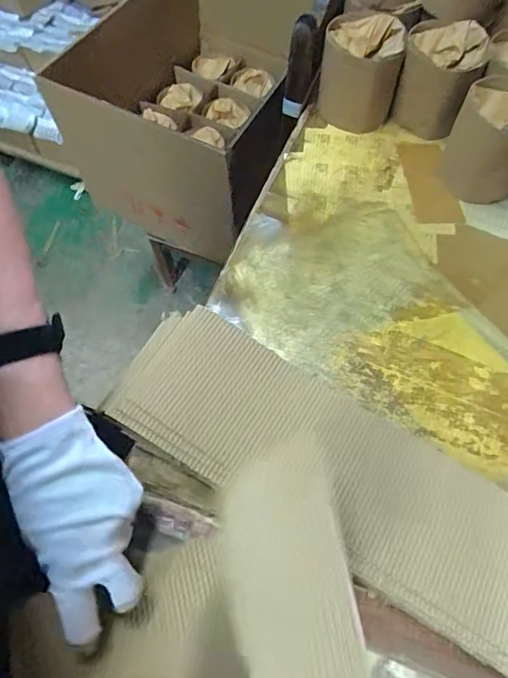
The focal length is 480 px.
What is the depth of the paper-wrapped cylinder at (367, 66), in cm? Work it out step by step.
Edges: (371, 12), (354, 133)
True size ≈ 16.8 cm
Size in the image = √((371 - 354)² + (133 - 12)²) = 122 px
Depth = focal length × true size / size in the image = 480 × 16.8 / 122 = 66.1 cm
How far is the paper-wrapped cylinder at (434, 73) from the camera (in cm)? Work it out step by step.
Edges: (453, 22), (428, 140)
True size ≈ 16.2 cm
Size in the image = √((453 - 428)² + (140 - 22)²) = 121 px
Depth = focal length × true size / size in the image = 480 × 16.2 / 121 = 64.3 cm
